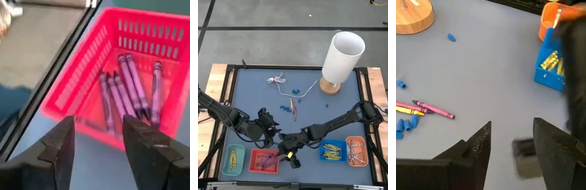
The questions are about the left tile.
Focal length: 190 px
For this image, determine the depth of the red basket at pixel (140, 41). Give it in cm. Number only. 23.8
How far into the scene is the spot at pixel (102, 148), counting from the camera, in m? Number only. 0.204
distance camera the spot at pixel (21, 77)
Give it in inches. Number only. 54.1
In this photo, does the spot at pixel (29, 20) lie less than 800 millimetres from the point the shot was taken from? no
